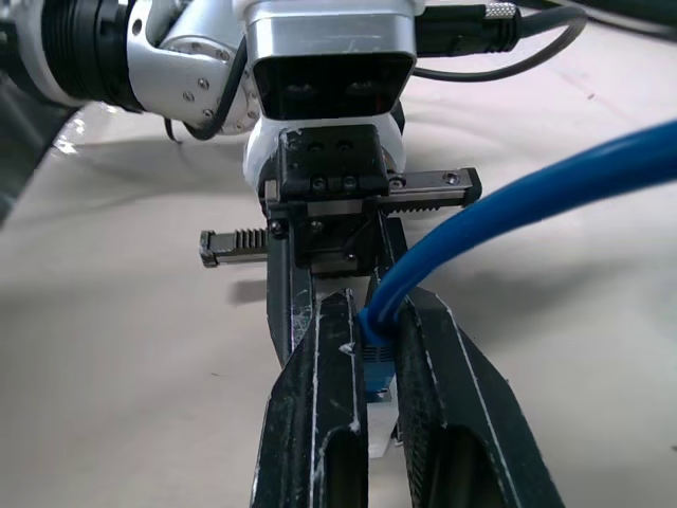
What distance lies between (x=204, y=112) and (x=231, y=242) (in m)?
0.076

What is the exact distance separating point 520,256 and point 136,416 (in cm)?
16.1

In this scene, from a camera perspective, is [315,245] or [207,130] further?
[207,130]

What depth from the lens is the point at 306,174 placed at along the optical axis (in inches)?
4.97

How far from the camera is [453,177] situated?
15.0 cm

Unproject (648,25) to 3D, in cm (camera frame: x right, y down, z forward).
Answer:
(24.7, -17.9, 32.0)

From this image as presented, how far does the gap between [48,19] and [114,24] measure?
0.102 ft

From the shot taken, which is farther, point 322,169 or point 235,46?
point 235,46

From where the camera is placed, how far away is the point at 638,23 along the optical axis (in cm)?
32.6

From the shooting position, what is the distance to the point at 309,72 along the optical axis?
10.3 cm

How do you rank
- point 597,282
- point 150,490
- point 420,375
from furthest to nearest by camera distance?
point 597,282, point 150,490, point 420,375

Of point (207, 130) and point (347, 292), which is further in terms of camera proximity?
point (207, 130)

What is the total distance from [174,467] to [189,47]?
16.5cm

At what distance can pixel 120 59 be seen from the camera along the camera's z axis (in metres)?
0.187

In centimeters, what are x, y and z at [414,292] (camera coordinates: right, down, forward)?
(1.6, 0.8, 8.3)

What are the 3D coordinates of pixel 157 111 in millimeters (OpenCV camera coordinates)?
(-87, -71, 205)

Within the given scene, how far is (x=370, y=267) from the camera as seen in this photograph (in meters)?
0.149

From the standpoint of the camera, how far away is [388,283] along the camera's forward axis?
0.068 metres

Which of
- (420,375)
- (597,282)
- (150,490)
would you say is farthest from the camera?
(597,282)

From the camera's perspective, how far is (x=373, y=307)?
0.075 metres

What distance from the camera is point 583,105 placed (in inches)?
10.13

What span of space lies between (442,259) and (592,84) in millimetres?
294

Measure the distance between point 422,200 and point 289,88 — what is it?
62 millimetres
